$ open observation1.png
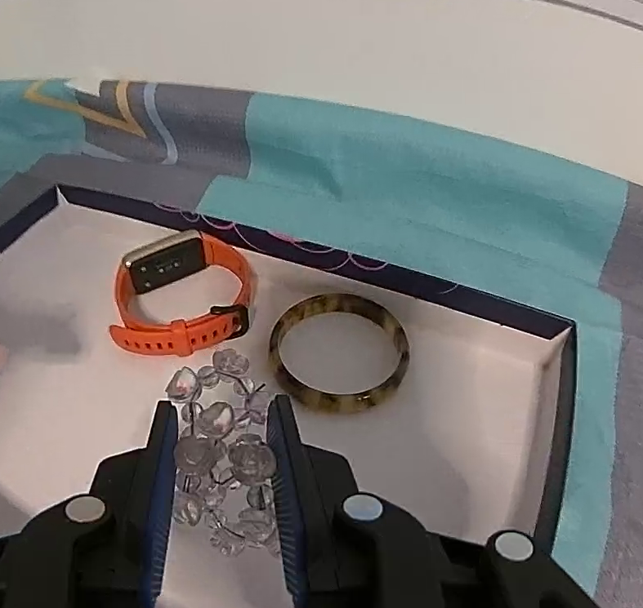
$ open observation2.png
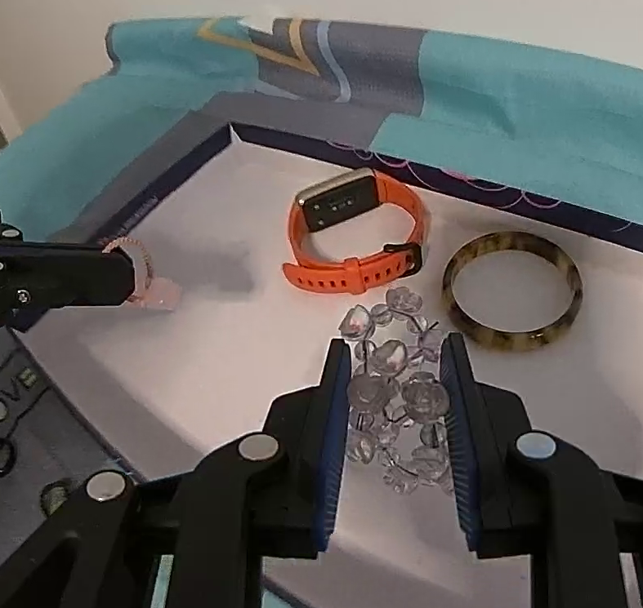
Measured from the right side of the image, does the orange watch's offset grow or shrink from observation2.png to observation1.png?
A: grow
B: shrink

A

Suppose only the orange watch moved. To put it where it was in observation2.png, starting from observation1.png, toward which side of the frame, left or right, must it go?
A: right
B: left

A

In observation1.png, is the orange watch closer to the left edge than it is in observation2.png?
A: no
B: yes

B

